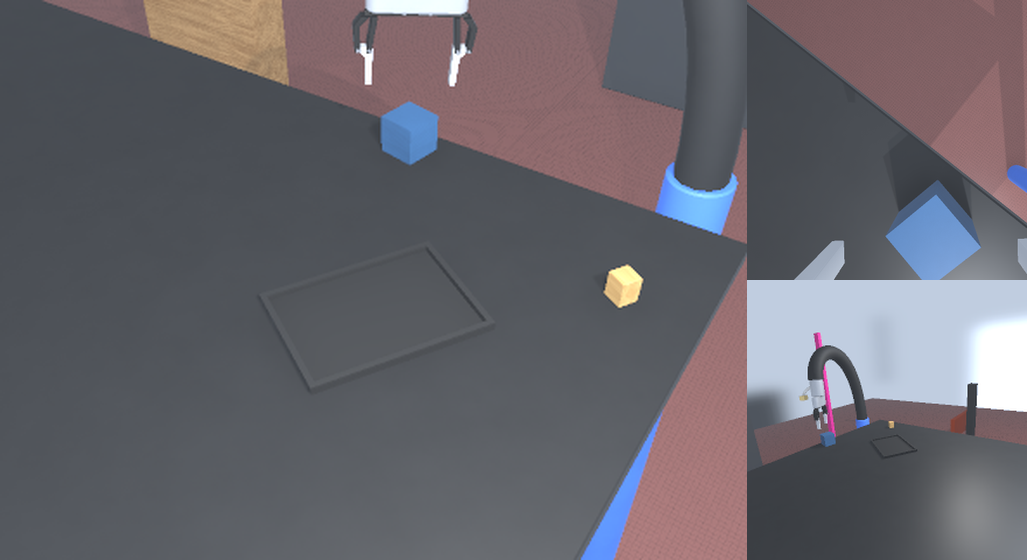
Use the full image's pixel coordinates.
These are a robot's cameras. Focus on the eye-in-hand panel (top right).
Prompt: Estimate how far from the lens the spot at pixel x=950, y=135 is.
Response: The spot at pixel x=950, y=135 sits about 42.9 in away.

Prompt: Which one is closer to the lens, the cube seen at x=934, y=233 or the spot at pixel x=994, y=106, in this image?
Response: The cube seen at x=934, y=233 is closest.

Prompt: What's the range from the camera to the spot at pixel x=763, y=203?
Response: The depth is 10.9 in.

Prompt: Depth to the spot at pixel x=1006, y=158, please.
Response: The camera is 40.2 in from the spot at pixel x=1006, y=158.

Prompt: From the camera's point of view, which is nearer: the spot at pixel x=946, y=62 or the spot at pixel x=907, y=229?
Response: the spot at pixel x=907, y=229

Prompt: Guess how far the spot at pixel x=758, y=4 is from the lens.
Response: The depth is 52.1 in.

